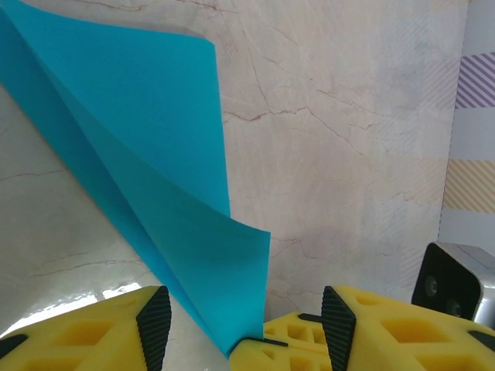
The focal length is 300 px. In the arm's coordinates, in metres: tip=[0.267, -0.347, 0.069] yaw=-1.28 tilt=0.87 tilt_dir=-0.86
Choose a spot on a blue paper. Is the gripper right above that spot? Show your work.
Blue paper: at (122, 100)
Where the gripper would land: (158, 261)
Offset right in the image ≈ -0.013 m
Offset up in the image ≈ 0.062 m
Image right, in the arm's axes = (cos(yaw), sin(yaw)) = (cos(-1.28), sin(-1.28)) = (0.287, -0.958)
Image up, in the arm's axes = (-sin(yaw), cos(yaw)) = (0.958, 0.287)
Move = offset right × image right + offset up × image up = -0.013 × (0.287, -0.958) + 0.062 × (0.958, 0.287) = (0.056, 0.030) m
New position = tip + move = (0.267, -0.347) + (0.056, 0.030) = (0.323, -0.317) m
Length of the move = √(0.056² + 0.030²) = 0.064 m
Lined up (within 0.02 m)? 0.064 ≥ 0.02, so no
